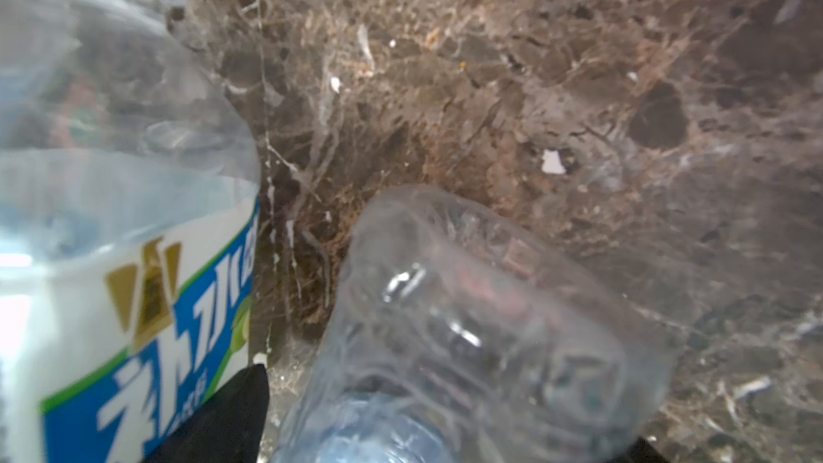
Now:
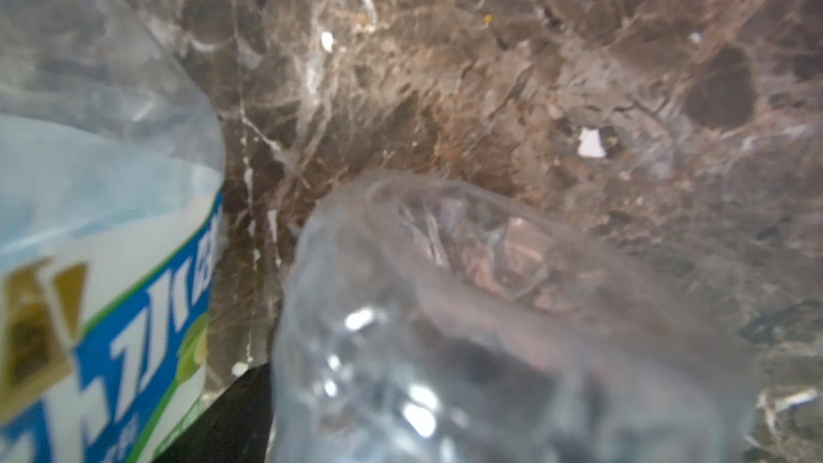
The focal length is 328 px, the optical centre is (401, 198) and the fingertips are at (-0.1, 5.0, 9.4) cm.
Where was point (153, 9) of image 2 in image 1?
[199, 62]
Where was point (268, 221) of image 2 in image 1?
[286, 229]
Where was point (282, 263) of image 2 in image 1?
[297, 265]
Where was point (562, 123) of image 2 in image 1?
[527, 146]
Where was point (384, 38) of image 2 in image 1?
[381, 81]
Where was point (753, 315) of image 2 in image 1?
[705, 309]
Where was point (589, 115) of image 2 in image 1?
[550, 139]
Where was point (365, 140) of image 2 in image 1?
[366, 162]
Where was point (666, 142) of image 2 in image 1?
[615, 161]
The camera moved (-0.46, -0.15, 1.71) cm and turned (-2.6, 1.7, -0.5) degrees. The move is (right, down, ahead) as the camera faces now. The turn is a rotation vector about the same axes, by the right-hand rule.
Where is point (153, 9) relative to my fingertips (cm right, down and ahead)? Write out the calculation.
Same point in image 1: (199, 62)
Lens distortion: small
With the camera's turn undone = (199, 62) rotated by (2.6, -1.7, 0.5) degrees = (182, 39)
Parallax in y = 39 - 9 = 30 px
Pixels from centre = 39 - 198 = -159 px
Depth = (focal length * move down - pixels from centre * move ahead) / parallax = (328 * (-0.15) - (-159) * 1.71) / 30 = (-49.2 - (-271.89)) / 30 = 222.69 / 30 = 7.4 cm
Right of the camera ~ -5.6 cm
Down from the camera ~ -4.0 cm
Offset = (right, down, depth) - fingertips = (-5.6, -4.0, 7.4) - (-0.1, 5.0, 9.4) = (-5.5, -9.0, -2.0) cm
Between the fingers? no
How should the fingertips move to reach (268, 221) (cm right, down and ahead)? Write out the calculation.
Same point in image 1: (286, 229)
Lens distortion: small
With the camera's turn undone = (286, 229) rotated by (2.6, -1.7, 0.5) degrees = (275, 213)
Parallax in y = 213 - 221 = -8 px, too small to triangulate
Depth ~ 8.8 cm
Right of the camera = (x - centre x) * depth / focal length = (268 - 401) * 8.8 / 328 = -3.6 cm
Down from the camera = (y - centre y) * depth / focal length = (221 - 198) * 8.8 / 328 = 0.6 cm
Offset = (right, down, depth) - fingertips = (-3.6, 0.6, 8.8) - (-0.1, 5.0, 9.4) = (-3.5, -4.4, -0.6) cm
Between the fingers? no
